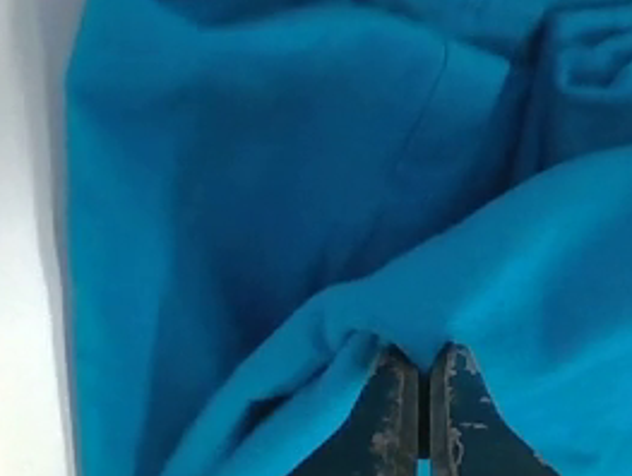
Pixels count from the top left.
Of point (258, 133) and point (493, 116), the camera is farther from point (493, 116).
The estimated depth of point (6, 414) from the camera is 0.20 metres.
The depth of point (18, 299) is 0.19 metres.
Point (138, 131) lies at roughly 0.18 metres from the camera.
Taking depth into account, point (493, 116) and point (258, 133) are 0.06 metres apart.
